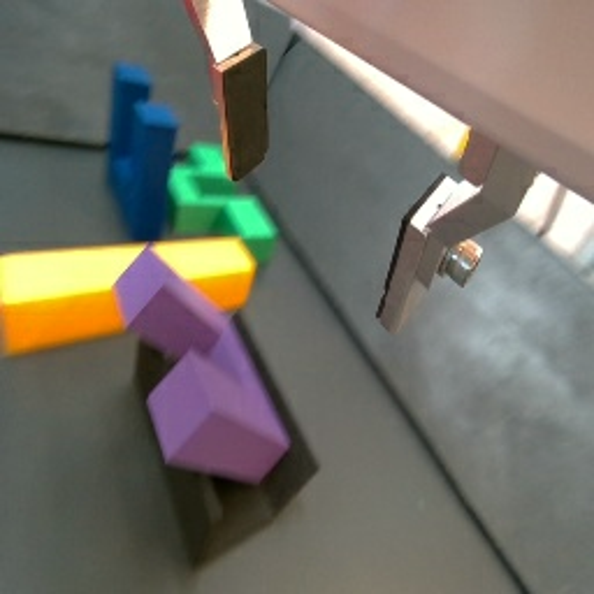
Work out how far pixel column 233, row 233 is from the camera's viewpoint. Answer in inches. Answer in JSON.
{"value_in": 16.2}
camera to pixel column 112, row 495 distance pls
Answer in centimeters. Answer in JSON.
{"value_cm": 22.3}
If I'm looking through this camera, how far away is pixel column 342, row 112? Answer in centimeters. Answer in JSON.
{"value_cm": 52.3}
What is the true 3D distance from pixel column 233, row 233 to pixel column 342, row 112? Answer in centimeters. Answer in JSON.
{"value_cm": 23.1}
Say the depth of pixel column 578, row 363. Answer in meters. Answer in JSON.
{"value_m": 0.330}
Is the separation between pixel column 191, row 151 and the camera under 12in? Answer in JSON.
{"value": false}
